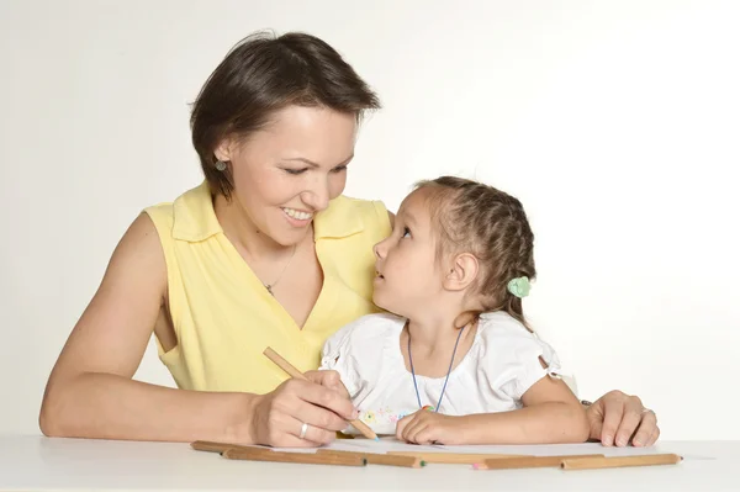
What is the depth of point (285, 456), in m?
1.686
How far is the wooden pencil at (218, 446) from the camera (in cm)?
177.0
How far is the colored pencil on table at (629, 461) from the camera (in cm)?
167.1
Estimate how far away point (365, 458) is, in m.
1.654
